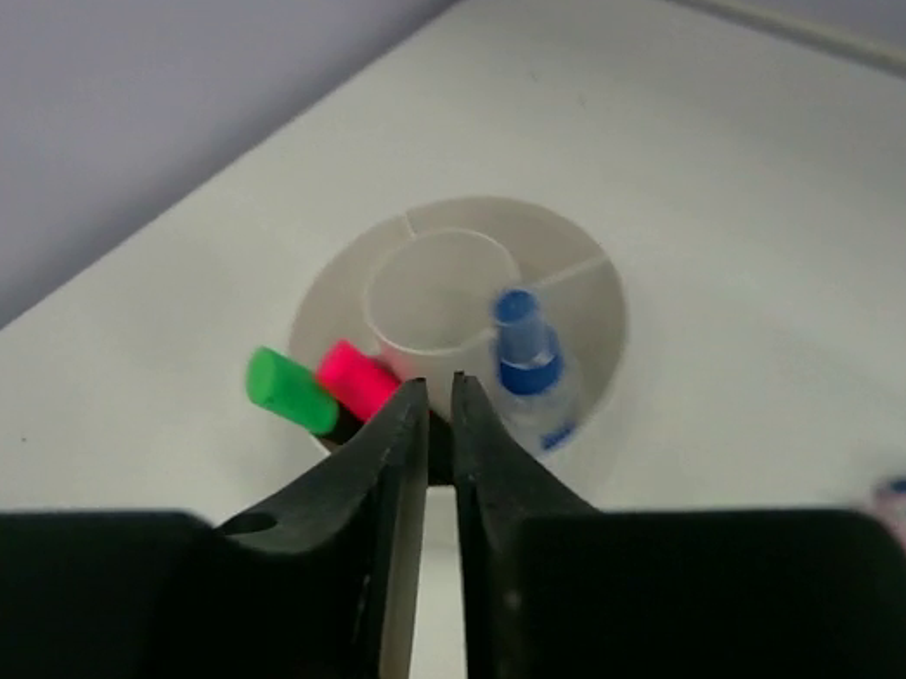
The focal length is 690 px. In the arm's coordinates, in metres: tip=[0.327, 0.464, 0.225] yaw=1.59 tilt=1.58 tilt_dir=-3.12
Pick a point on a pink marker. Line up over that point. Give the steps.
Pink marker: at (347, 373)
Going straight down, the gripper lands at: (536, 634)
Gap right in the image ≈ -0.056 m
Gap up in the image ≈ 0.068 m
Image right, in the arm's axes = (cos(yaw), sin(yaw)) = (cos(1.59), sin(1.59)) = (-0.019, 1.000)
Image up, in the arm's axes = (-sin(yaw), cos(yaw)) = (-1.000, -0.019)
Move = gap right · image right + gap up · image up = -0.056 · (-0.019, 1.000) + 0.068 · (-1.000, -0.019) = (-0.067, -0.057) m
New position = tip + move = (0.327, 0.464) + (-0.067, -0.057) = (0.260, 0.407) m
Distance to move = √((-0.067)² + (-0.057)²) = 0.088 m
Lined up already (within 0.02 m)? 0.088 ≥ 0.02, so no
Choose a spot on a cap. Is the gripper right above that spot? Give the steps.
Cap: at (281, 387)
Going straight down, the gripper lands at: (536, 634)
Gap right in the image ≈ -0.074 m
Gap up in the image ≈ 0.054 m
Image right, in the arm's axes = (cos(yaw), sin(yaw)) = (cos(1.59), sin(1.59)) = (-0.019, 1.000)
Image up, in the arm's axes = (-sin(yaw), cos(yaw)) = (-1.000, -0.019)
Move = gap right · image right + gap up · image up = -0.074 · (-0.019, 1.000) + 0.054 · (-1.000, -0.019) = (-0.053, -0.075) m
New position = tip + move = (0.327, 0.464) + (-0.053, -0.075) = (0.274, 0.389) m
Distance to move = √((-0.053)² + (-0.075)²) = 0.092 m
Lined up (within 0.02 m)? 0.092 ≥ 0.02, so no
